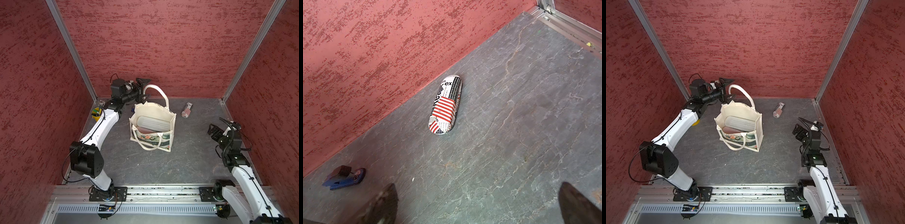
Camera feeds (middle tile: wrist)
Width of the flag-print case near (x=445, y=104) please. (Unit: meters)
Something like 0.064m.
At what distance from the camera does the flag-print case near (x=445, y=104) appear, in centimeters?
40.2cm.
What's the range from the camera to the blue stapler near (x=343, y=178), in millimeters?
Its depth is about 451mm.
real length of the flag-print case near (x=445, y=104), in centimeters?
Around 15.6cm, longest side.
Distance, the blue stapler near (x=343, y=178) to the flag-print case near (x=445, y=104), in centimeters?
I'd say 34.9cm.
